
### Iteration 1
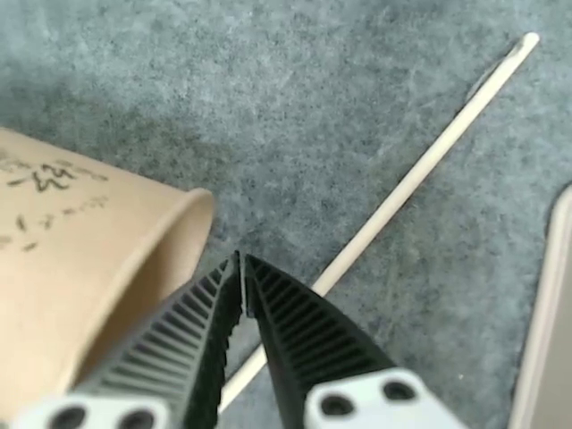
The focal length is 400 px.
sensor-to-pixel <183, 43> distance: 14.3 cm.

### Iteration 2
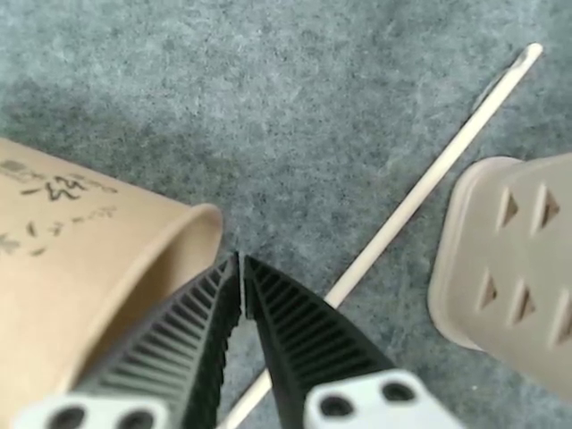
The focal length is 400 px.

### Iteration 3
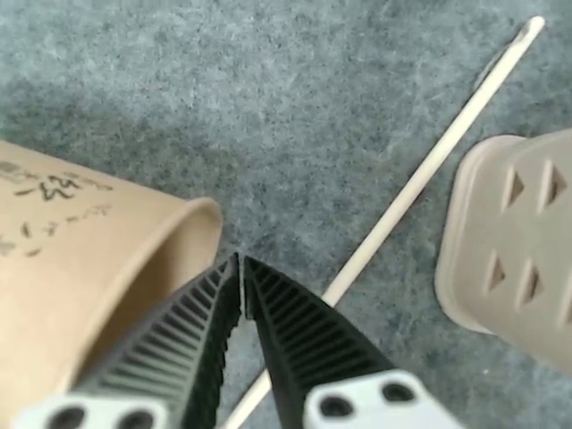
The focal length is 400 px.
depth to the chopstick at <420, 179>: 15.2 cm.
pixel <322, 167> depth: 15.0 cm.
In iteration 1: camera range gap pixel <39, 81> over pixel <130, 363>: 6.0 cm.
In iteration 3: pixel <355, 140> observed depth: 15.0 cm.
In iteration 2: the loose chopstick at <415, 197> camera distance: 15.5 cm.
